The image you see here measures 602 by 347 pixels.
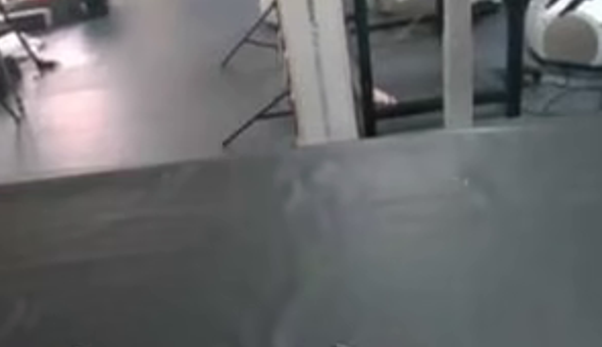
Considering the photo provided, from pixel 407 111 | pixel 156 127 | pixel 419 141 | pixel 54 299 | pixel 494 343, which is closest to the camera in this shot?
pixel 494 343

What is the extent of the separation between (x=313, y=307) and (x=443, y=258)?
0.341ft

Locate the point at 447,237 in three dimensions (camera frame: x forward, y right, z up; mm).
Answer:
(533, 107, -49)

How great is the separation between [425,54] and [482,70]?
41.4 centimetres

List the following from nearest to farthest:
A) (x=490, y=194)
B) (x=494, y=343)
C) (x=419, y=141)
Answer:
(x=494, y=343), (x=490, y=194), (x=419, y=141)

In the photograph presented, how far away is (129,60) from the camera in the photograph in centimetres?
391.5

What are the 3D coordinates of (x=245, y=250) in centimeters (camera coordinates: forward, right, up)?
(54.6, -4.6, -6.2)

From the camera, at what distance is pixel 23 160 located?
2.880 metres

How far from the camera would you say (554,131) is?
660mm

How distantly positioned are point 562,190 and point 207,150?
87.05 inches

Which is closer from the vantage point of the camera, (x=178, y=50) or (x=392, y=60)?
(x=392, y=60)

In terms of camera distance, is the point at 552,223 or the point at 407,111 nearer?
the point at 552,223

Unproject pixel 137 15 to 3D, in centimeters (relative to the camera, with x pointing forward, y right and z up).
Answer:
(481.4, -119.2, 115.3)

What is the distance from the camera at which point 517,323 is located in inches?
17.43

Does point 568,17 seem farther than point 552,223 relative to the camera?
Yes

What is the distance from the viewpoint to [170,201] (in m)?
0.629

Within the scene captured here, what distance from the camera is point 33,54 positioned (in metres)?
4.022

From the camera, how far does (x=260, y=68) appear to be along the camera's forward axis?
134.26 inches

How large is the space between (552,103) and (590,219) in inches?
84.89

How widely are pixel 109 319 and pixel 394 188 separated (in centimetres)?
26.9

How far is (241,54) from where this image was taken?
3.655 m

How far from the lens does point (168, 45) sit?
13.248 feet

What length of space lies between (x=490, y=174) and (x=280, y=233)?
0.187 meters
